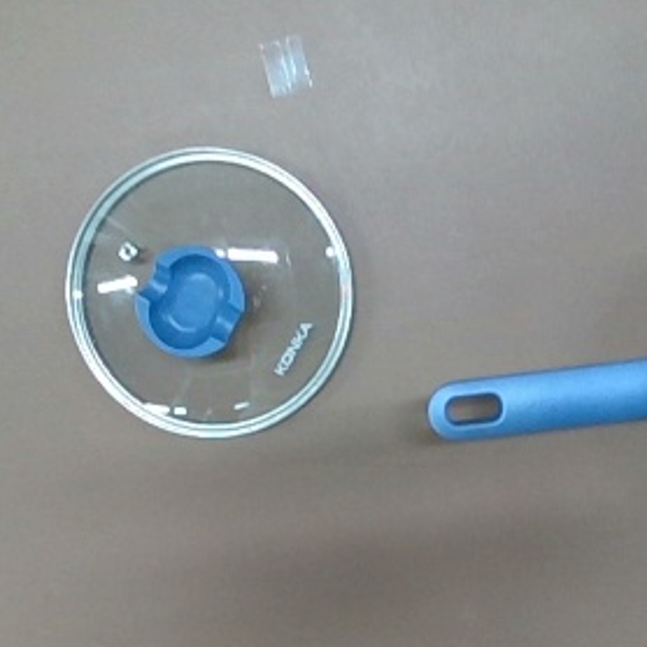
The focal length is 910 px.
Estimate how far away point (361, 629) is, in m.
0.57
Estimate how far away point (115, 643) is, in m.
0.58
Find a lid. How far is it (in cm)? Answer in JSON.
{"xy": [208, 271], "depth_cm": 49.4}
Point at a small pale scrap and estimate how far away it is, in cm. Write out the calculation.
Position in the image: (285, 64)
Edges: (279, 40), (293, 95)
Size in pixels = √((293 − 279)² + (95 − 40)²) = 57 px
Physical size ≈ 3.2 cm
Depth = focal length × physical size / size in pixels = 910 × 3.2 / 57 = 51.1 cm
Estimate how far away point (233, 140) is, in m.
0.53
